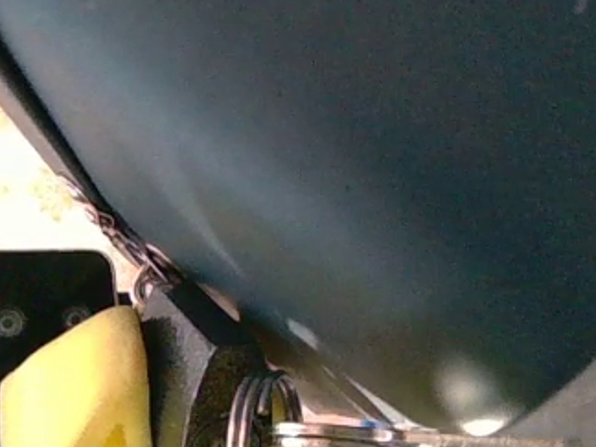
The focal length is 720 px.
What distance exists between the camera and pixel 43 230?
656 millimetres

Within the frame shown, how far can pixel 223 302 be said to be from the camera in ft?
0.36

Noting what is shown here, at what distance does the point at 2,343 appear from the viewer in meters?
0.19

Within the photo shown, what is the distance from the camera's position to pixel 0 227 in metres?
0.65

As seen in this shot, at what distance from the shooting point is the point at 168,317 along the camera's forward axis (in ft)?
0.36

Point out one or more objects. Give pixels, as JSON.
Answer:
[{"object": "ring", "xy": [260, 420]}, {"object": "key", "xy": [451, 446]}]

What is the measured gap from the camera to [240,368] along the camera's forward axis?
3.99 inches

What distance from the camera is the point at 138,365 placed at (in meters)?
0.11

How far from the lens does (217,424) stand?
0.335 feet
